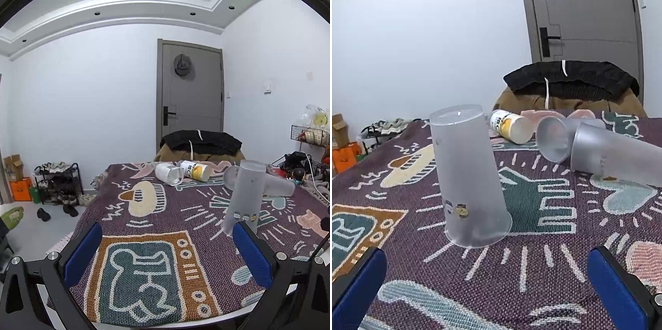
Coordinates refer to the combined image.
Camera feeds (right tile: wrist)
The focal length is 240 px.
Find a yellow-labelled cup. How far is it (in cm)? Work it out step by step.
Position in the image: (511, 127)
Endpoints: (506, 139), (516, 114)
Apparent span = √((516 - 506)² + (139 - 114)²) = 27 px
Physical span ≈ 6.2 cm
Distance from the camera = focal length × physical span / apparent span = 240 × 6.2 / 27 = 55.1 cm
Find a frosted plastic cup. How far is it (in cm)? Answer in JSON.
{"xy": [468, 181], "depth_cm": 24.9}
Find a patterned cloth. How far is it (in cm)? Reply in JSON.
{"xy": [560, 263], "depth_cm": 23.7}
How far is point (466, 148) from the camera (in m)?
0.235
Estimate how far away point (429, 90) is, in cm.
197.0
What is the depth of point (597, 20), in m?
1.353
